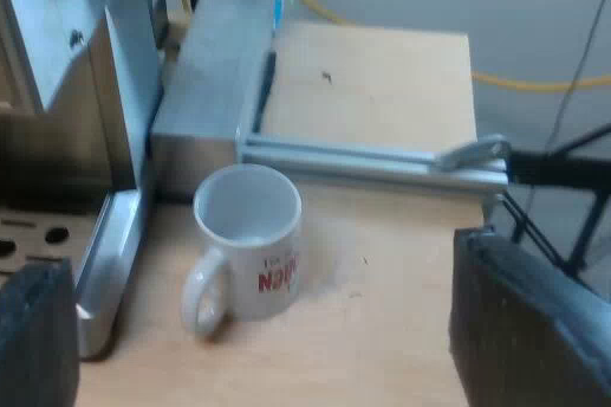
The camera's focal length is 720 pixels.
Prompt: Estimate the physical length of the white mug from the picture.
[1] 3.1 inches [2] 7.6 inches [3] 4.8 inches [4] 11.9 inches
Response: [3]

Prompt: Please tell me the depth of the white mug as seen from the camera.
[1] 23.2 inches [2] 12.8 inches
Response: [1]

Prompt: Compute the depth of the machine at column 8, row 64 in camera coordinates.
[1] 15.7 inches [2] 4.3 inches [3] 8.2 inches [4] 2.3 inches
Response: [1]

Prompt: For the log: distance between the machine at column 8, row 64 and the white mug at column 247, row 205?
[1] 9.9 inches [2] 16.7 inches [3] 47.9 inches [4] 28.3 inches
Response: [1]

